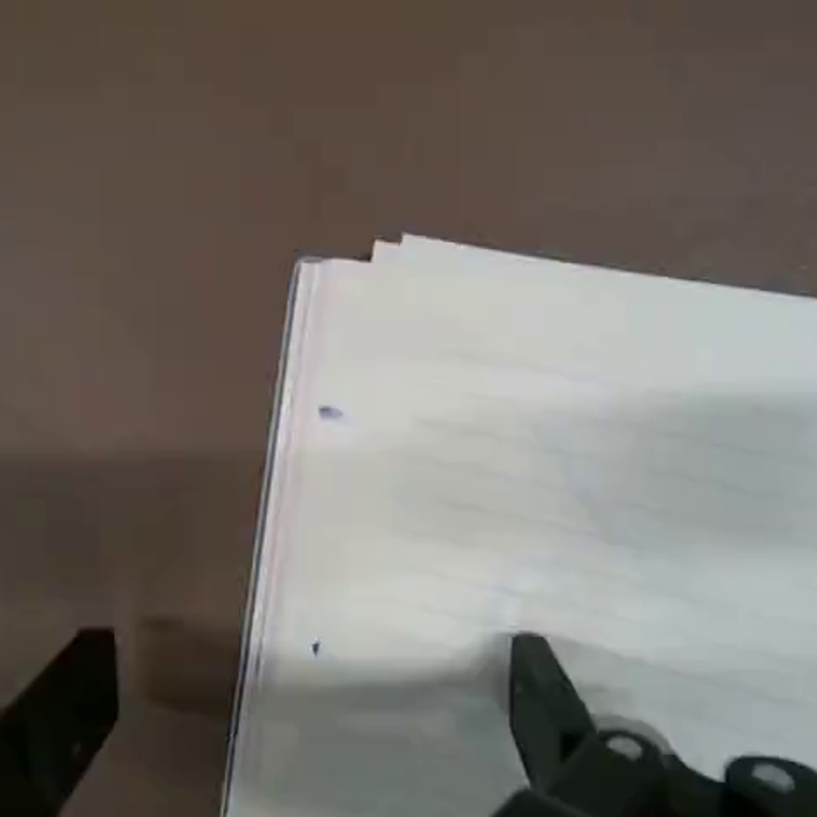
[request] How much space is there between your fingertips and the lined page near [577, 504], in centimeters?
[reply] Approximately 6.7 cm
